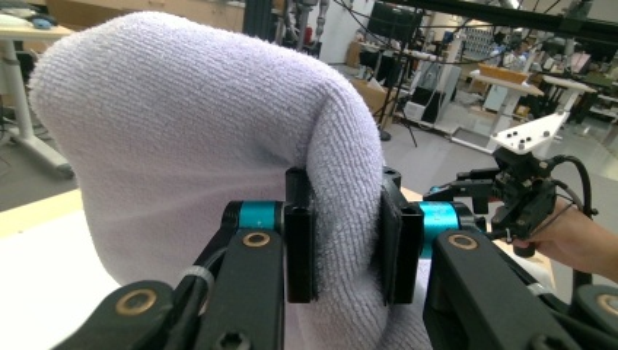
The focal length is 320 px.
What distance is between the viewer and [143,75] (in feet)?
0.28

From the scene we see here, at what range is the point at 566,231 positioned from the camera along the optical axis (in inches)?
13.17

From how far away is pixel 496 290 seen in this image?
5.6cm

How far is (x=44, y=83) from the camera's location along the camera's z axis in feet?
0.28

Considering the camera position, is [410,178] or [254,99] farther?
[410,178]

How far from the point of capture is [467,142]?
10.515 ft

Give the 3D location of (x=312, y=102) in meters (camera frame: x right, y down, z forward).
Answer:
(0.001, -0.020, 0.086)

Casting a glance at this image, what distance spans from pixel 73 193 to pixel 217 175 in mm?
413

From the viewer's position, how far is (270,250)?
67 mm

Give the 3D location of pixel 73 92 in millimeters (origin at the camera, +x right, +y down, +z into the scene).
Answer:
(-65, -23, 87)

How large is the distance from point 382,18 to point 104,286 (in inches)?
153.00

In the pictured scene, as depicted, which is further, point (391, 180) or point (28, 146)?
point (28, 146)

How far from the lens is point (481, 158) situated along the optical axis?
297.1 cm

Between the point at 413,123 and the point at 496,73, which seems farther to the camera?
the point at 413,123

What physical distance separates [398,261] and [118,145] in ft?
0.28

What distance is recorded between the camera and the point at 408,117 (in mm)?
3369

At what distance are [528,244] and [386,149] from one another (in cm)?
233.4

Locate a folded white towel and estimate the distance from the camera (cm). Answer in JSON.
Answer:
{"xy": [197, 139], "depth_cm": 8.9}
